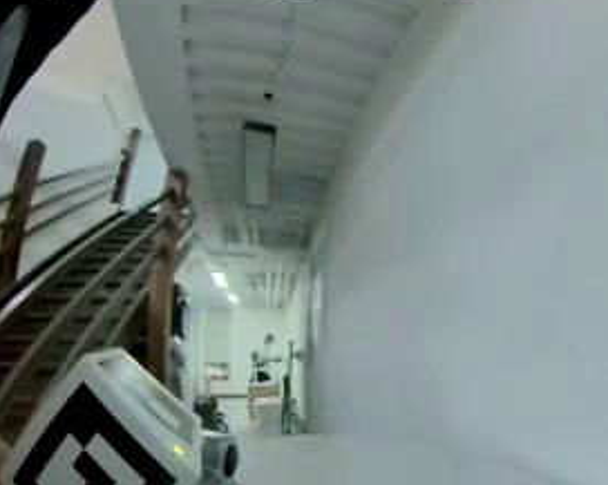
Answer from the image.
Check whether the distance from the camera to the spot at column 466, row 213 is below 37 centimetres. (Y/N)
N
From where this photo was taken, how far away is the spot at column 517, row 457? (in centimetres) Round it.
It's 41 centimetres away.
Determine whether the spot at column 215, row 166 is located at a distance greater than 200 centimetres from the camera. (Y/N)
Y
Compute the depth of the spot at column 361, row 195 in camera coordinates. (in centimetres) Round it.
209 centimetres, roughly.
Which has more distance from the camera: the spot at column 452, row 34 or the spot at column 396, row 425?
The spot at column 452, row 34, by depth.
